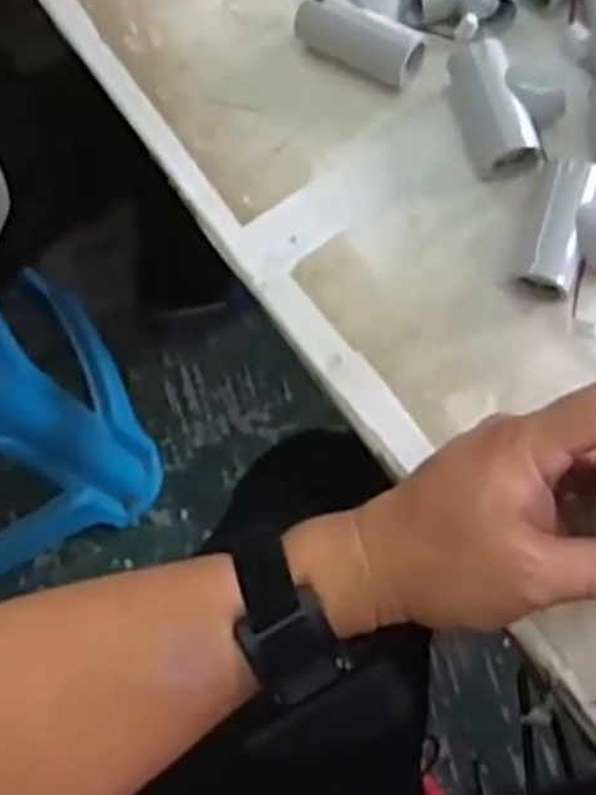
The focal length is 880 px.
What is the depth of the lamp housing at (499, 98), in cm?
49.7
